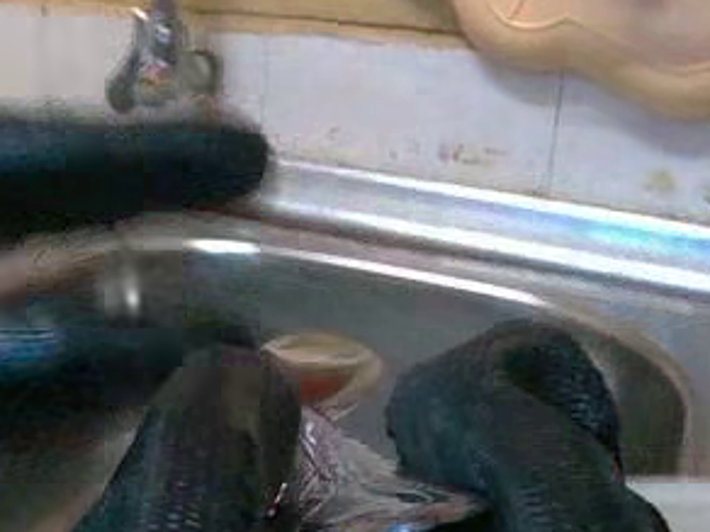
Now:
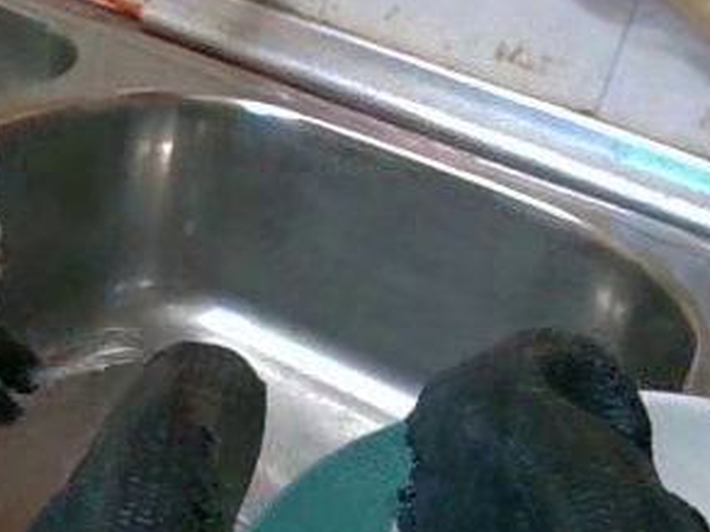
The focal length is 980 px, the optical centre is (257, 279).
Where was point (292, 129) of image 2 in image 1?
[253, 263]
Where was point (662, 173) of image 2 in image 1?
[622, 242]
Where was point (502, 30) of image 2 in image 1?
[439, 131]
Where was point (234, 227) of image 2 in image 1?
hidden
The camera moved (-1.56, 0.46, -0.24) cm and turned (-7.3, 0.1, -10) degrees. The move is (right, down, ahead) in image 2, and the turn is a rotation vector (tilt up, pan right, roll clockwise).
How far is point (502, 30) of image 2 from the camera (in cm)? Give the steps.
In image 1: (439, 131)
Lens distortion: small
Without the rotation = (439, 131) rotated by (7.3, -0.1, 10) degrees = (476, 36)
Shift in x = 476 - 502 = -26 px
Pixels from centre = 476 - 257 = 219 px
Depth = (focal length * move right - pixels from centre * move ahead) / shift = (980 * (-1.56) - 219 * (-0.24)) / (-26) = (-1528.8 - (-52.56)) / (-26) = -1476.24 / (-26) = 56.8 cm
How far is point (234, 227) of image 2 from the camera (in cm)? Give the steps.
In image 1: hidden, so can't triangulate
Estimated depth: about 57.3 cm
